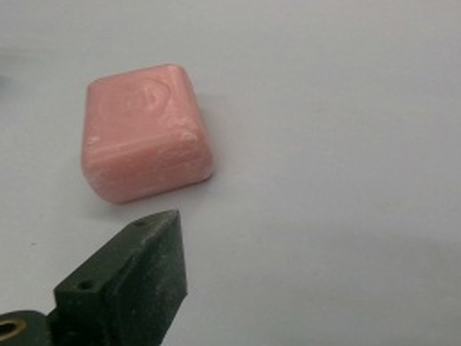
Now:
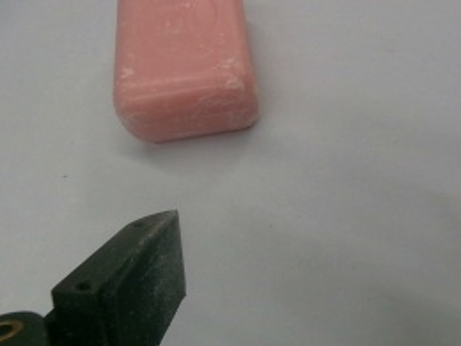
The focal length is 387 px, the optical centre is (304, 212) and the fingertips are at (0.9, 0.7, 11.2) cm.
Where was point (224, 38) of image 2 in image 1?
[177, 105]
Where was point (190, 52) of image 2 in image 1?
[149, 119]
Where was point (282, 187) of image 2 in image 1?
[241, 221]
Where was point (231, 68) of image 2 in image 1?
[185, 124]
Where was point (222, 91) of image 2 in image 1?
[178, 143]
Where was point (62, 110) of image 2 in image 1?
[33, 192]
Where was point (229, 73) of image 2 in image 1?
[184, 129]
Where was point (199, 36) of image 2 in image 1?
[156, 107]
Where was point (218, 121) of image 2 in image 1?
[177, 173]
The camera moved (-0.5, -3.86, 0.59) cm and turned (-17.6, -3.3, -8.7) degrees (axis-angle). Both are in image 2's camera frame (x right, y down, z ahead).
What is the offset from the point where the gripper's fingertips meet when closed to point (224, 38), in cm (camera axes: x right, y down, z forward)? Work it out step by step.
Same point in image 1: (177, 105)
Lens distortion: small
With the camera's turn undone = (177, 105) rotated by (17.6, 3.3, 8.7) degrees = (213, -56)
Shift in y = -56 - 38 = -94 px
Pixels from centre = -56 - 212 = -268 px
Depth = (focal length * move down - pixels from centre * move ahead) / shift = (387 * (-3.86) - (-268) * 0.59) / (-94) = (-1493.82 - (-158.12)) / (-94) = -1335.7 / (-94) = 14.2 cm
Right of the camera = (x - centre x) * depth / focal length = (224 - 304) * 14.2 / 387 = -2.9 cm
Down from the camera = (y - centre y) * depth / focal length = (38 - 212) * 14.2 / 387 = -6.4 cm
Offset = (right, down, depth) - fingertips = (-2.9, -6.4, 14.2) - (0.9, 0.7, 11.2) = (-3.8, -7.1, 3.0) cm
Is that point where the fingertips would close? no
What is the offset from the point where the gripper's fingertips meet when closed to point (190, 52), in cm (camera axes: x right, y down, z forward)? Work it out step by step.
Same point in image 1: (149, 119)
Lens distortion: small
With the camera's turn undone = (149, 119) rotated by (17.6, 3.3, 8.7) degrees = (182, -42)
Shift in y = -42 - 52 = -94 px
Pixels from centre = -42 - 212 = -254 px
Depth = (focal length * move down - pixels from centre * move ahead) / shift = (387 * (-3.86) - (-254) * 0.59) / (-94) = (-1493.82 - (-149.86)) / (-94) = -1343.96 / (-94) = 14.3 cm
Right of the camera = (x - centre x) * depth / focal length = (190 - 304) * 14.3 / 387 = -4.2 cm
Down from the camera = (y - centre y) * depth / focal length = (52 - 212) * 14.3 / 387 = -5.9 cm
Offset = (right, down, depth) - fingertips = (-4.2, -5.9, 14.3) - (0.9, 0.7, 11.2) = (-5.1, -6.6, 3.1) cm
Is that point where the fingertips would close? no
